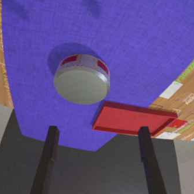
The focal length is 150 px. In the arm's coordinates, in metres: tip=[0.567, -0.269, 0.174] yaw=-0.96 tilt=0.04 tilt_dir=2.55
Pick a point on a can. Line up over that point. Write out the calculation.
Can: at (82, 79)
Going straight down, the gripper lands at: (102, 54)
Error right in the picture ≈ -0.026 m
Error up in the picture ≈ -0.016 m
Picture right, in the arm's axes = (cos(yaw), sin(yaw)) = (cos(-0.96), sin(-0.96)) = (0.574, -0.819)
Picture up, in the arm's axes = (-sin(yaw), cos(yaw)) = (0.819, 0.574)
Move = error right * picture right + error up * picture up = -0.026 * (0.574, -0.819) + (-0.016) * (0.819, 0.574) = (-0.028, 0.012) m
New position = tip + move = (0.567, -0.269) + (-0.028, 0.012) = (0.539, -0.257) m
Length of the move = sqrt((-0.028)^2 + 0.012^2) = 0.030 m
Lined up already (within 0.02 m)? 0.030 >= 0.02, so no
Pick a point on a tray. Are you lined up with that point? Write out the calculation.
Tray: at (131, 119)
Going straight down, the gripper lands at: (102, 54)
Error right in the picture ≈ 0.071 m
Error up in the picture ≈ -0.181 m
Picture right, in the arm's axes = (cos(yaw), sin(yaw)) = (cos(-0.96), sin(-0.96)) = (0.574, -0.819)
Picture up, in the arm's axes = (-sin(yaw), cos(yaw)) = (0.819, 0.574)
Move = error right * picture right + error up * picture up = 0.071 * (0.574, -0.819) + (-0.181) * (0.819, 0.574) = (-0.107, -0.162) m
New position = tip + move = (0.567, -0.269) + (-0.107, -0.162) = (0.460, -0.431) m
Length of the move = sqrt((-0.107)^2 + (-0.162)^2) = 0.194 m
Lined up (within 0.02 m)? 0.194 >= 0.02, so no
